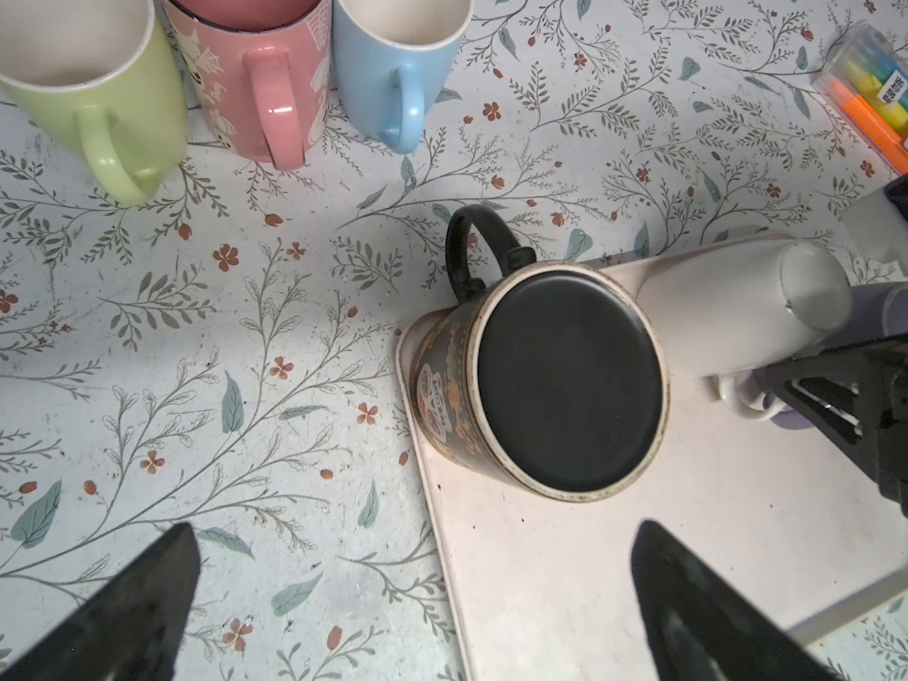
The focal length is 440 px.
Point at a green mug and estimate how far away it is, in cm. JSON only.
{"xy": [73, 42], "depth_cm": 24.8}
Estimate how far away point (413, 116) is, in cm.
24.4
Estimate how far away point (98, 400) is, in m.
0.259
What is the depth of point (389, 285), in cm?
31.2
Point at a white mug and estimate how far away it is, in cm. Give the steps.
Position in the image: (736, 312)
Edge pixels: (685, 376), (795, 241)
Size in pixels = √((795 − 685)² + (376 − 241)²) = 174 px
Physical size ≈ 11.4 cm
Depth = focal length × physical size / size in pixels = 440 × 11.4 / 174 = 28.8 cm
